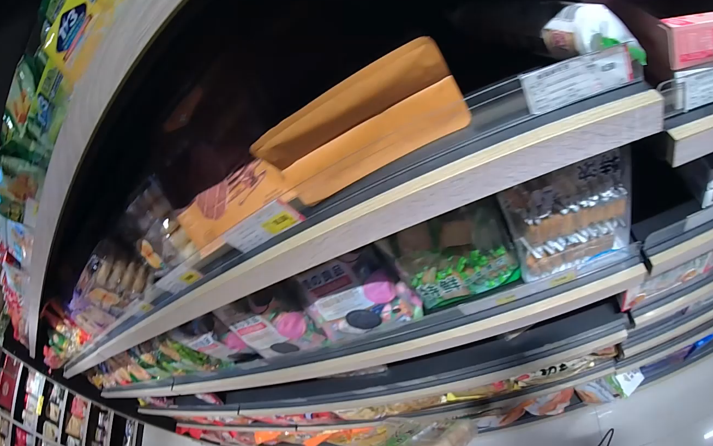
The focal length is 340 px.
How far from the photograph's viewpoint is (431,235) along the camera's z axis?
391 millimetres

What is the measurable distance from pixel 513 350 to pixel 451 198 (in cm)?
53.7

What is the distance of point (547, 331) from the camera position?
593 millimetres

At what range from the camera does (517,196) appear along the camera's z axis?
319mm

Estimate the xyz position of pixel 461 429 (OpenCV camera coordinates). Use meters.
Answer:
(0.160, 0.327, 0.439)

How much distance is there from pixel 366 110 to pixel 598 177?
0.803 feet

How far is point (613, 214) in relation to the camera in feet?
1.015

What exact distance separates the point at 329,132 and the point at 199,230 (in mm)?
212

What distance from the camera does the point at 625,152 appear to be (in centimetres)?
25.8

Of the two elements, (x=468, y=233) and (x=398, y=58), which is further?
(x=468, y=233)

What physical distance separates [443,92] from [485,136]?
0.050 m

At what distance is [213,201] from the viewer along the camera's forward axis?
0.363 meters

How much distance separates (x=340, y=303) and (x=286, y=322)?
11.5 centimetres

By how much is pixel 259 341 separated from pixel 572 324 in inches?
24.37

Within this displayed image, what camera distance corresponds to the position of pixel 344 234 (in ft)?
0.971

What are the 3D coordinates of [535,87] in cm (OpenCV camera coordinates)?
(12.7, -10.4, 20.8)

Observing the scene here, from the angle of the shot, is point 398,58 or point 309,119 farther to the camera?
point 309,119

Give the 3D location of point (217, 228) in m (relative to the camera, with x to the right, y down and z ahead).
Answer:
(-0.162, 0.003, 0.369)

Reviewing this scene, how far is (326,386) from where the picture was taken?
0.818 metres

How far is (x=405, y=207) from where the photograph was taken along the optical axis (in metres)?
0.270

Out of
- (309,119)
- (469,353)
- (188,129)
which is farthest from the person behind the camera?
(469,353)

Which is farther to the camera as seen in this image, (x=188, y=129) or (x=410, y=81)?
(x=188, y=129)

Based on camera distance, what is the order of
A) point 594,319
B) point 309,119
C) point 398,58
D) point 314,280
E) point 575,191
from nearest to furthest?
1. point 398,58
2. point 309,119
3. point 575,191
4. point 314,280
5. point 594,319
